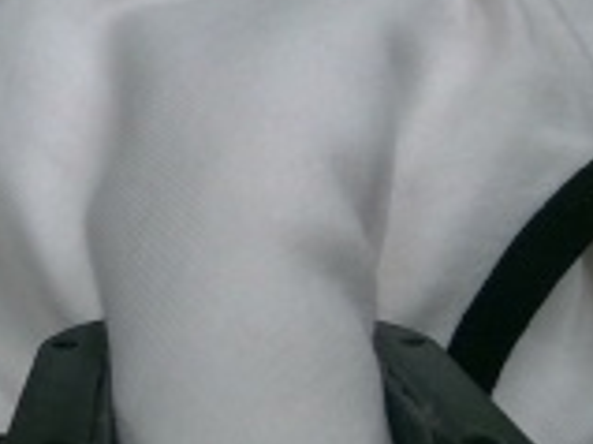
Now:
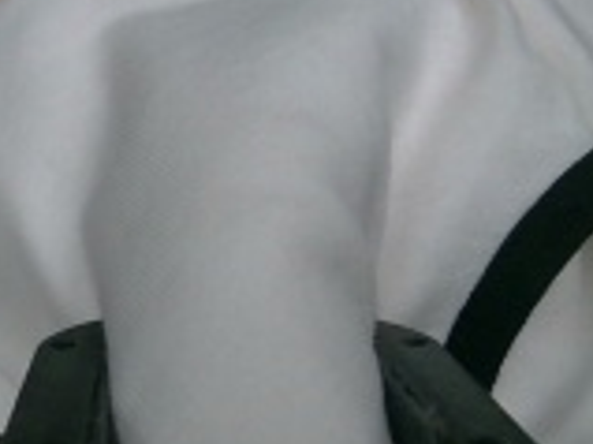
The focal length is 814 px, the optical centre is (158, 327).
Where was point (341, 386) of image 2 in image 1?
moved
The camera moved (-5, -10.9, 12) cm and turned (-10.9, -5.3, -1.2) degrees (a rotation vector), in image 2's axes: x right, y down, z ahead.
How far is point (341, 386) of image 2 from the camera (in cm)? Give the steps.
Same point in image 1: it moved, so can't triangulate
Estimated depth ≈ 8.2 cm
